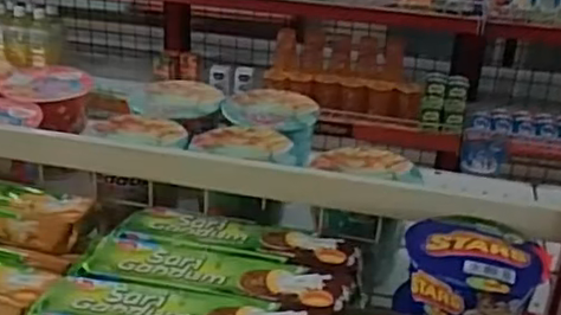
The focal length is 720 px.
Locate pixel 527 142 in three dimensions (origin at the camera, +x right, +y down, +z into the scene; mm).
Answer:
(597, -35, 1747)

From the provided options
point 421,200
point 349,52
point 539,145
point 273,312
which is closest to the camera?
point 273,312

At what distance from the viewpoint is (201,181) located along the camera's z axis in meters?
0.668

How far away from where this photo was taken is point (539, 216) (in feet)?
1.900

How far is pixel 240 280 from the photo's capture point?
58.1 centimetres

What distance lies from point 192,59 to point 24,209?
4.428ft

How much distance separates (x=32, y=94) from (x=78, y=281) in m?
0.328

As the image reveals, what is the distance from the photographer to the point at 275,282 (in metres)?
0.577

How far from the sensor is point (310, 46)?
1.887 metres

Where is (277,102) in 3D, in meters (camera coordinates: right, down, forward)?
(-0.003, -0.063, 0.830)

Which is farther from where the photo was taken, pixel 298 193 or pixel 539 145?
pixel 539 145

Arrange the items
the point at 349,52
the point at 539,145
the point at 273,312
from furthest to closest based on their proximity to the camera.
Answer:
the point at 349,52, the point at 539,145, the point at 273,312

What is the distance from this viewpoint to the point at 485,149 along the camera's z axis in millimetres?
1764

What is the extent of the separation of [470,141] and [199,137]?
46.02 inches

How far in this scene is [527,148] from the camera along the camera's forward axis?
5.734ft

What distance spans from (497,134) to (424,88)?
0.703 ft

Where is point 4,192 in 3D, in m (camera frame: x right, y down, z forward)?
(-0.262, 0.033, 0.686)

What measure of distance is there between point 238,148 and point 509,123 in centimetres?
119.5

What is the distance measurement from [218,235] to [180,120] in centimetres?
19.0

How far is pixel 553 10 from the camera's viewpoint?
169.2cm

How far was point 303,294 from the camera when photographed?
0.565 m

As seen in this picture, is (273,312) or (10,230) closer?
(273,312)

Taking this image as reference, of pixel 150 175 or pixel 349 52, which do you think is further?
pixel 349 52
